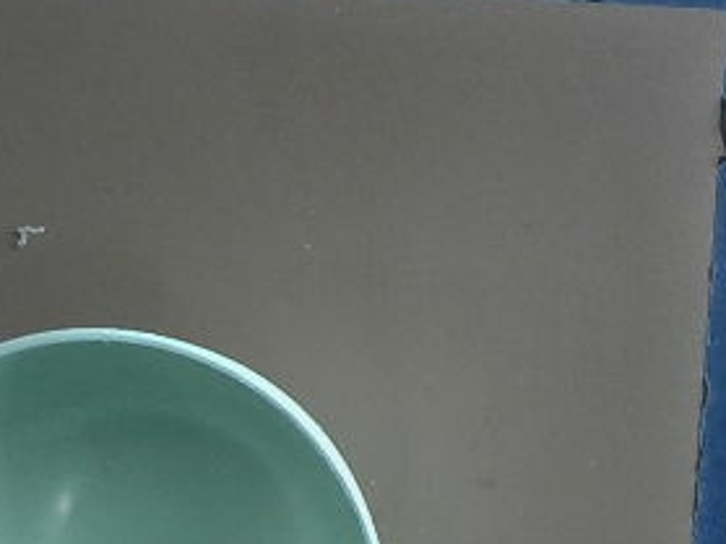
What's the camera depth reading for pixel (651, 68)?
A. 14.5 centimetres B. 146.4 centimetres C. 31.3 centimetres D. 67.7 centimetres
C
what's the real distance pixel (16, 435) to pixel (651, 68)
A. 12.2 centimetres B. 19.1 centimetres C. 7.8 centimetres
B
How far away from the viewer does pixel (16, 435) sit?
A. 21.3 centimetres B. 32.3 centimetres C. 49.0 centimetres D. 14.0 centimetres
B
